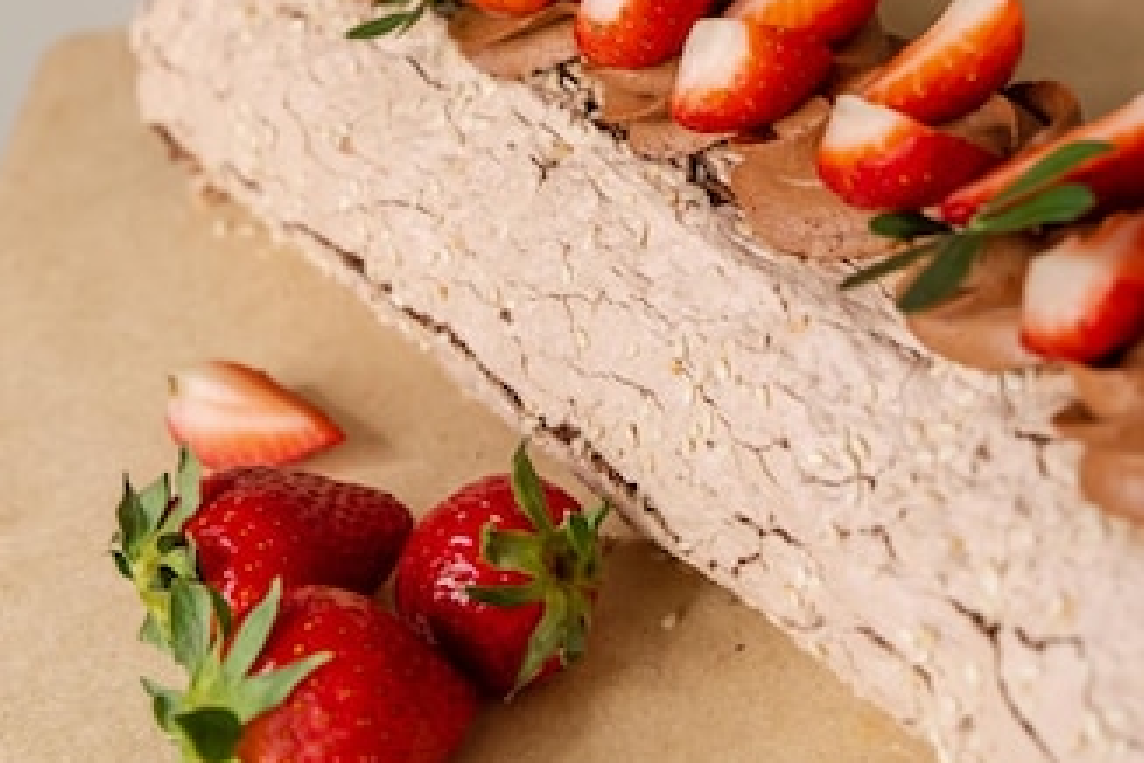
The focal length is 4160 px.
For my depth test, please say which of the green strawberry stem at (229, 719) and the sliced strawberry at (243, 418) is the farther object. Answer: the sliced strawberry
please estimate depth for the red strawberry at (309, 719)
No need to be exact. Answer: 545 mm
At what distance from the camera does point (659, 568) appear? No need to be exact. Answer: 603 mm
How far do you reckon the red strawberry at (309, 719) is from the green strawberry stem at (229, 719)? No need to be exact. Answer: 11 mm
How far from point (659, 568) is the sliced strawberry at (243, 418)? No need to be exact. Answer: 75 mm
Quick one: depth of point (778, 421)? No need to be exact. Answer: 568 mm
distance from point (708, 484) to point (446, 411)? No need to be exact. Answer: 77 mm
